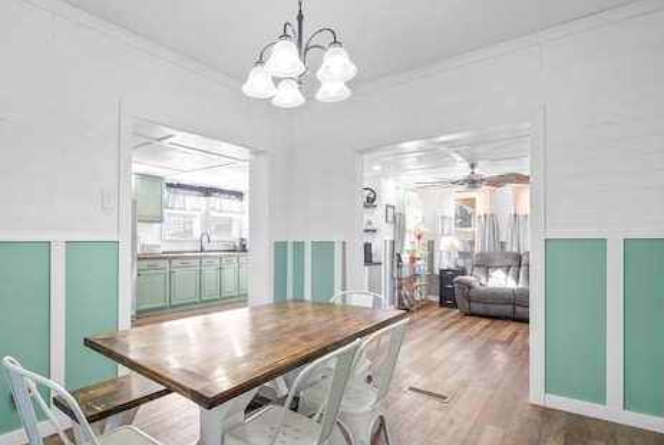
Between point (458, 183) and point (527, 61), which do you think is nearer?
point (527, 61)

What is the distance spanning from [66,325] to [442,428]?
2.42m

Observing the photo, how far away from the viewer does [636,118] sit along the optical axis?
2.63 m

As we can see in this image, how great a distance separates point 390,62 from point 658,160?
1881 mm

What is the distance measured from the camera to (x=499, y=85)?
3045mm

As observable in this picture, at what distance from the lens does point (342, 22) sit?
8.59 feet

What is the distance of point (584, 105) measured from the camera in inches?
109

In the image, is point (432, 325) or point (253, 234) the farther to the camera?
point (432, 325)

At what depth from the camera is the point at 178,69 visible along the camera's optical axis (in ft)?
9.59

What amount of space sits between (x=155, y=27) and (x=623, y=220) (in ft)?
10.9

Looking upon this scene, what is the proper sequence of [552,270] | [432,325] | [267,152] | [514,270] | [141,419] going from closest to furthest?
[141,419]
[552,270]
[267,152]
[432,325]
[514,270]

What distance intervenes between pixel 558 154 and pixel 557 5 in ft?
3.03

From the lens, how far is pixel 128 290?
8.22 feet

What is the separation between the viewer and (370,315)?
222cm

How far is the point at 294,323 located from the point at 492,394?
188cm

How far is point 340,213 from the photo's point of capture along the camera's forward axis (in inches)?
149

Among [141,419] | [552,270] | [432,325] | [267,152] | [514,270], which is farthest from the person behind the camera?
[514,270]

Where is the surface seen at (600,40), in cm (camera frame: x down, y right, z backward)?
(-116, 170, -273)

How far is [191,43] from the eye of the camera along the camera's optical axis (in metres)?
2.78

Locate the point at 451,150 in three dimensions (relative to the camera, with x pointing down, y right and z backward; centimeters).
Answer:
(-86, 138, -481)

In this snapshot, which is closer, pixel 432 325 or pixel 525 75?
pixel 525 75

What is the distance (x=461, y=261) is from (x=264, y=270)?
4.68 meters

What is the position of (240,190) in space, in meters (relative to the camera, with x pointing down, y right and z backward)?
(-0.68, -2.01, -8.01)
